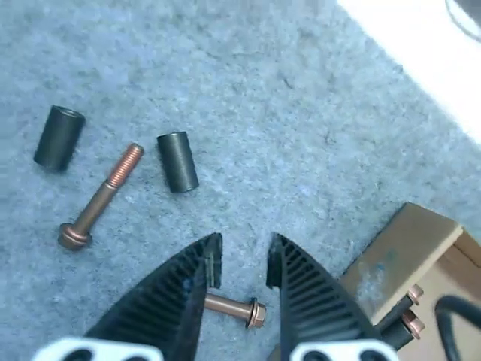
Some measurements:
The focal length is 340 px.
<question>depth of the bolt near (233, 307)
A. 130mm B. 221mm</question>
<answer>B. 221mm</answer>
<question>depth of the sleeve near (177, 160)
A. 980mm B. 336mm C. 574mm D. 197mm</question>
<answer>D. 197mm</answer>
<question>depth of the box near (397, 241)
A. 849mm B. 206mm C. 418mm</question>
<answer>B. 206mm</answer>
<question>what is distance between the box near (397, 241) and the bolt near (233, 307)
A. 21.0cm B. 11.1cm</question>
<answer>B. 11.1cm</answer>
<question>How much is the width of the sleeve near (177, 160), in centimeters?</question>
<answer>1.9cm.</answer>
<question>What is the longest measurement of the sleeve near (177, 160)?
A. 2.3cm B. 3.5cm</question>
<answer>B. 3.5cm</answer>
